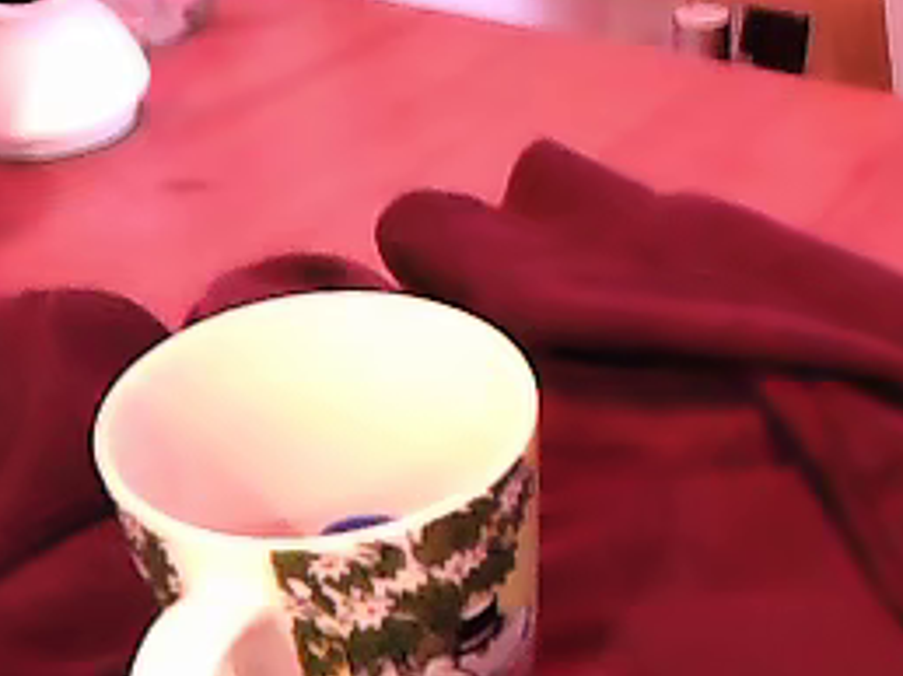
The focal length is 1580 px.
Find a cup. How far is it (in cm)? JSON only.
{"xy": [313, 460], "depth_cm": 34.2}
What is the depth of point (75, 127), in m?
0.591
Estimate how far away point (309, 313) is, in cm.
32.8
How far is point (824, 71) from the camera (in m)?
0.713
